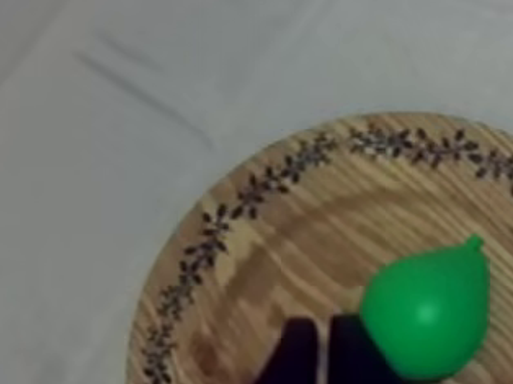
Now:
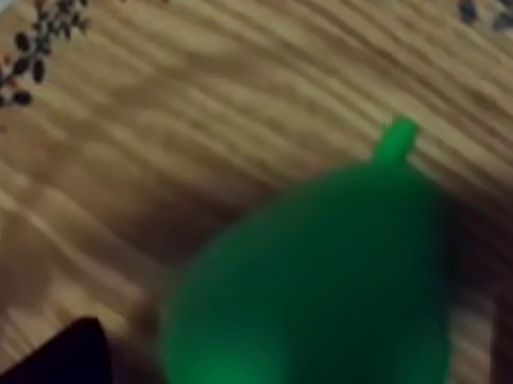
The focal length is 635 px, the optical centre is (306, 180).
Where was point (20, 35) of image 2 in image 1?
[288, 156]
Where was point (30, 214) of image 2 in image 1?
[270, 250]
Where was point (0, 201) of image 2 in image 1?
[254, 239]
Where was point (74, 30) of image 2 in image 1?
[321, 162]
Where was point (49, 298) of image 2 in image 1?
[269, 297]
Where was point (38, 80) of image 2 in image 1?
[294, 183]
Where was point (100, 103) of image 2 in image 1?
[327, 201]
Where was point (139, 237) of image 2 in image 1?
[334, 271]
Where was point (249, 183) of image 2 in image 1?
[398, 254]
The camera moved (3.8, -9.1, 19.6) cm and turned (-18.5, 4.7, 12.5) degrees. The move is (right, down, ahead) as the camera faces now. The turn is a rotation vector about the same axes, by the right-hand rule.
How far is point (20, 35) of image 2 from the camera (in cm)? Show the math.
Same point in image 1: (288, 156)
Lens distortion: too large to triangulate
Estimated depth ≈ 20.7 cm
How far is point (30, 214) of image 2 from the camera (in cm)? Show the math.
Same point in image 1: (270, 250)
Lens distortion: too large to triangulate
Estimated depth ≈ 21.0 cm
